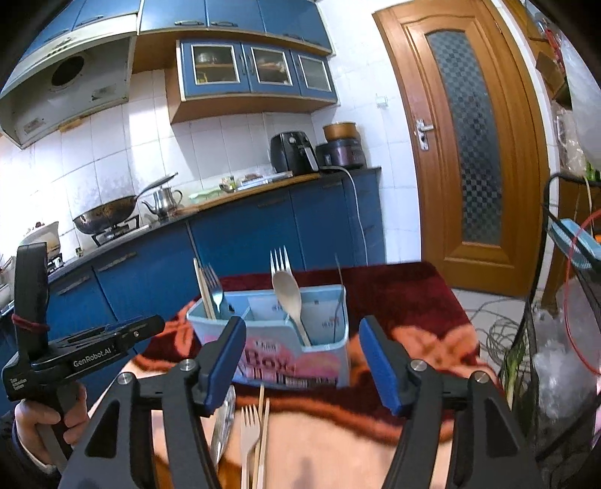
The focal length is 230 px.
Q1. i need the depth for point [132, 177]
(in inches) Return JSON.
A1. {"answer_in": 35.7}

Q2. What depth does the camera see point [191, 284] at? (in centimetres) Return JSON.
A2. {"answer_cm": 76.1}

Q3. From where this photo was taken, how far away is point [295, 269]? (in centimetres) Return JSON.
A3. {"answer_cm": 107.8}

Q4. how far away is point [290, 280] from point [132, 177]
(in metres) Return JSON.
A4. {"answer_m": 1.178}

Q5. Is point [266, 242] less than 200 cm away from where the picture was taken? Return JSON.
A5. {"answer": true}

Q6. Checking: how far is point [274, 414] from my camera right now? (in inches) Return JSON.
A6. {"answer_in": 8.6}

